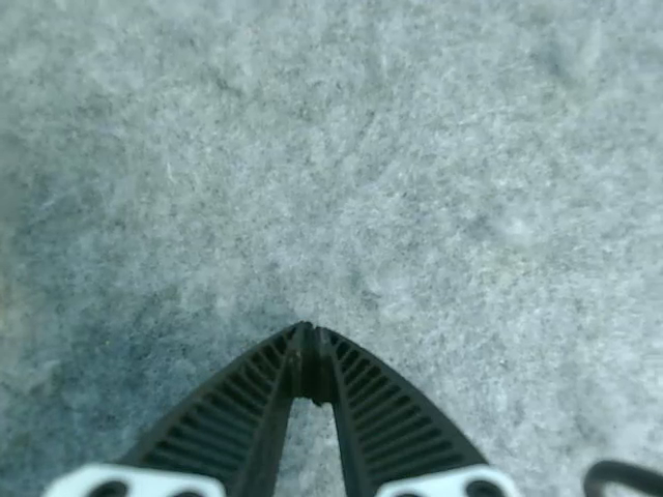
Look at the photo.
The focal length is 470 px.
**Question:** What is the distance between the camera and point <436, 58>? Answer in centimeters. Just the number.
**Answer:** 14.8

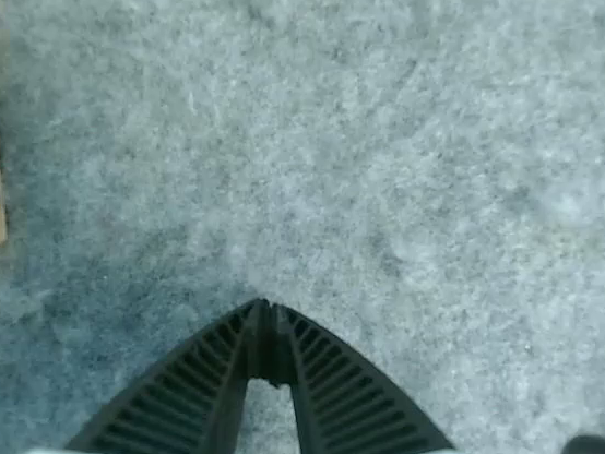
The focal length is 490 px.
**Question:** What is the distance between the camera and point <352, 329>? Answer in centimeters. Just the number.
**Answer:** 13.3

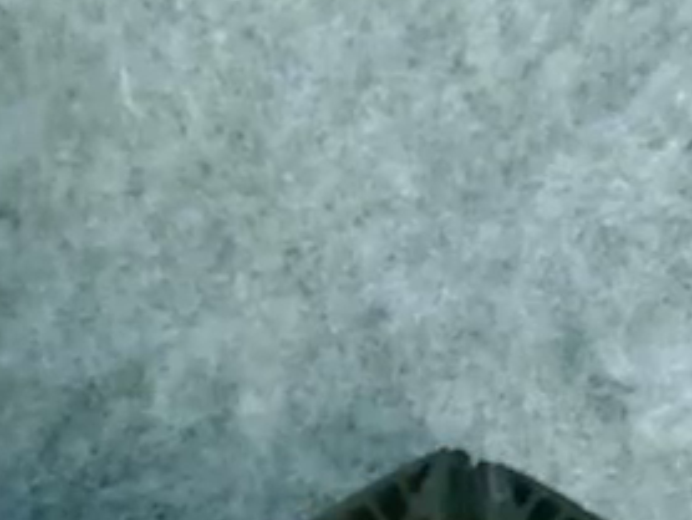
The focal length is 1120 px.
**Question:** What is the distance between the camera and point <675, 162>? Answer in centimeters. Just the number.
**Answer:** 13.7

